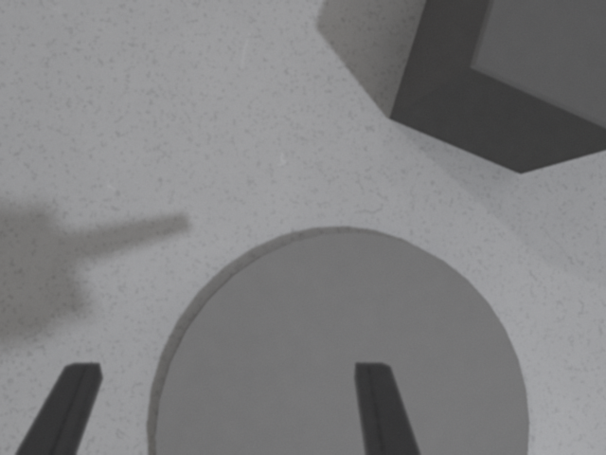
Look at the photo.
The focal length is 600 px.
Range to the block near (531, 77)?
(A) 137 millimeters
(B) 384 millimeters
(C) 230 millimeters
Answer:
A
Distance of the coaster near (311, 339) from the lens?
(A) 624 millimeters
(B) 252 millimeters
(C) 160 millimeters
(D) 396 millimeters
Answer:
C
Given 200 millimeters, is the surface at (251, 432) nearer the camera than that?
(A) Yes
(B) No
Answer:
A
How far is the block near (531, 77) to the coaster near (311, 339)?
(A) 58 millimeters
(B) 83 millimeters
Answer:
B
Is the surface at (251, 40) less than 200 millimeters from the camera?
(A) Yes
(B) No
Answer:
A
